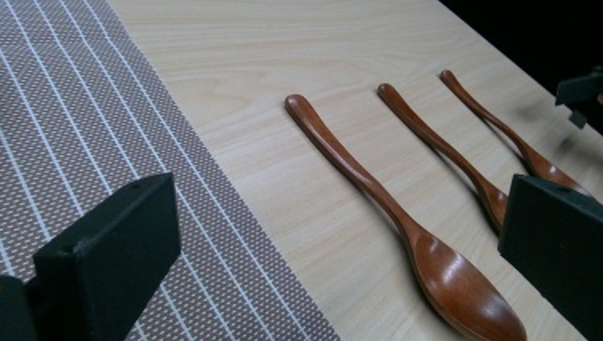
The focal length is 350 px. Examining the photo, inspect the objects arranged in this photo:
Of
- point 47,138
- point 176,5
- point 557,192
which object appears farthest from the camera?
point 176,5

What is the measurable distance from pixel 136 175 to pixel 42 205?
36mm

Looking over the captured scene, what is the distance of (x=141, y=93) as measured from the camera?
0.189 meters

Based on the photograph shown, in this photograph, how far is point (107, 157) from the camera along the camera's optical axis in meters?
0.159

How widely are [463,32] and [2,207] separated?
21.27 inches

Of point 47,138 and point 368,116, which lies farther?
point 368,116

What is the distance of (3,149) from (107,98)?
0.165 feet

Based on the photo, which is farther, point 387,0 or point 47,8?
point 387,0

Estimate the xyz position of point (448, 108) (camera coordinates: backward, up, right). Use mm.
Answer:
(-324, 59, 139)

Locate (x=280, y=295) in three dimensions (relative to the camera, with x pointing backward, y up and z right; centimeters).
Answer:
(-15.1, -5.4, -0.9)

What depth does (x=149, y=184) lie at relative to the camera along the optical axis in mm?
82

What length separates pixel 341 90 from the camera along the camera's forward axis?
27.0 cm

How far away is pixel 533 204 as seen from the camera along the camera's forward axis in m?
0.079

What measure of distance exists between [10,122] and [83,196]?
48 millimetres

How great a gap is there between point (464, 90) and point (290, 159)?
0.239 meters

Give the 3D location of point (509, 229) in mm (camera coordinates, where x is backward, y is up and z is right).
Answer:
(-87, -15, 53)

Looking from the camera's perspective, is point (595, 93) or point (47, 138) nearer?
point (47, 138)

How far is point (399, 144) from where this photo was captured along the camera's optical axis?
0.836 ft

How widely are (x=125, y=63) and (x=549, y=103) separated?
19.73 inches

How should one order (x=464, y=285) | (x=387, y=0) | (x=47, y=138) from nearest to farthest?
(x=47, y=138) < (x=464, y=285) < (x=387, y=0)

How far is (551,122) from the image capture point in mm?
409

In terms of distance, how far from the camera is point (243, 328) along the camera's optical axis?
0.451ft

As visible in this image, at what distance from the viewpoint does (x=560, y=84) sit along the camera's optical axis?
341 millimetres
